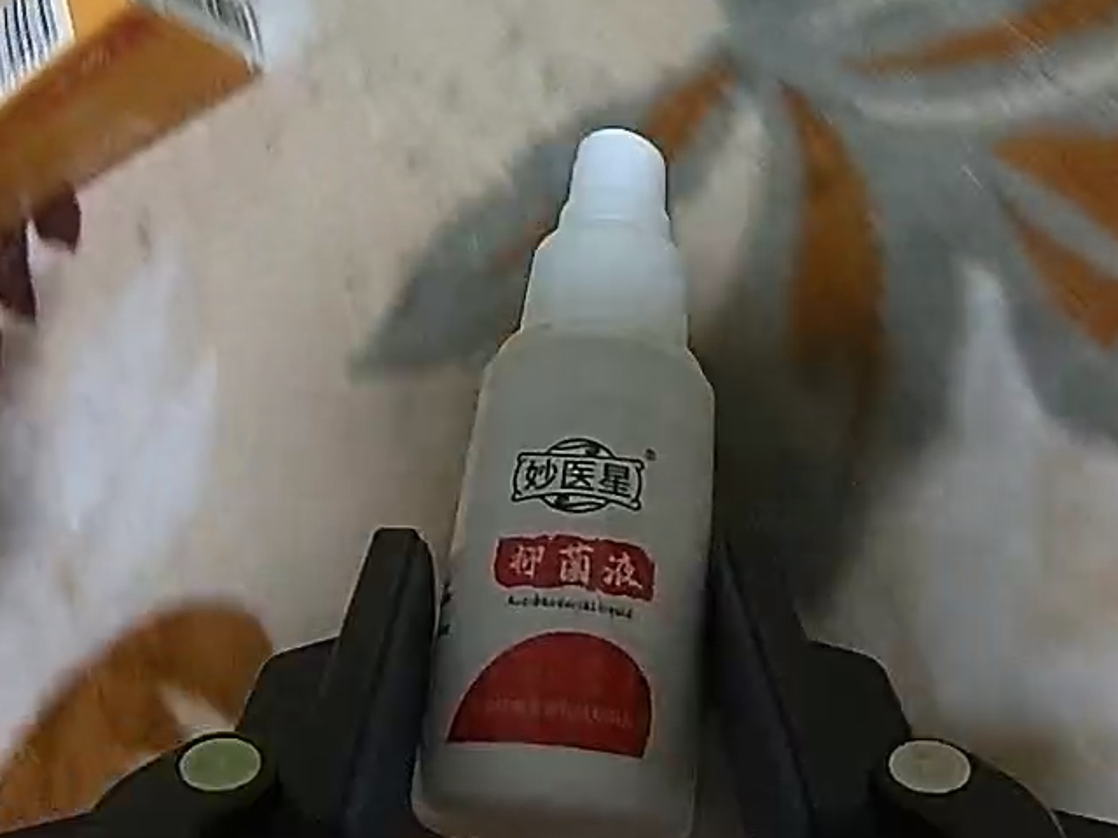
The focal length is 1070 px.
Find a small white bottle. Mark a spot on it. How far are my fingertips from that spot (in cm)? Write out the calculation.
Where the fingertips would meet: at (571, 574), depth ≈ 12.9 cm
Small white bottle: at (582, 528), depth ≈ 10.4 cm
Forward = object depth − fingertip depth = 10.4 − 12.9 = -2.5 cm
Right of the fingertips ≈ 0.1 cm
Down from the fingertips ≈ -1.2 cm
Straight-line distance = √(forward² + right² + down²) = √((-2.5)² + 0.1² + (-1.2)²) = 2.8 cm
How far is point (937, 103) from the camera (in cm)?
14.6
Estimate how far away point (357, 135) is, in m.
0.197
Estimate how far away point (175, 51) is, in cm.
19.8
